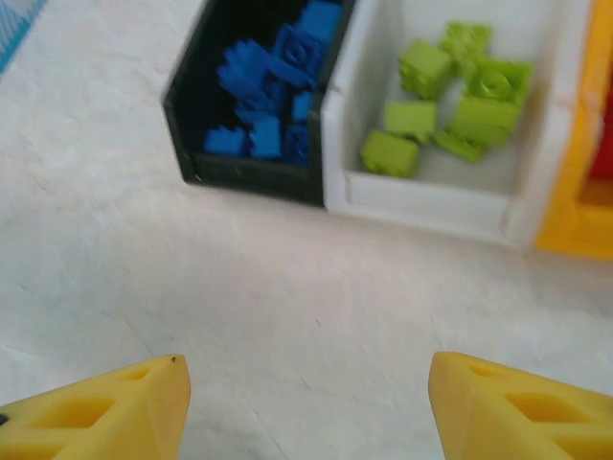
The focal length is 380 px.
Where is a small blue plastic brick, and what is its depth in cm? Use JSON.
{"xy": [266, 128], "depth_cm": 28.0}
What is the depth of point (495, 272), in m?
0.231
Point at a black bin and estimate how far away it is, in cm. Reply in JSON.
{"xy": [196, 104], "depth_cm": 27.8}
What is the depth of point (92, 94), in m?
0.415
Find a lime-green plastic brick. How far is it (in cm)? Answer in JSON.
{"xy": [412, 120], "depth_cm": 24.2}
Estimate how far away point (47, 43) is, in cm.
47.7
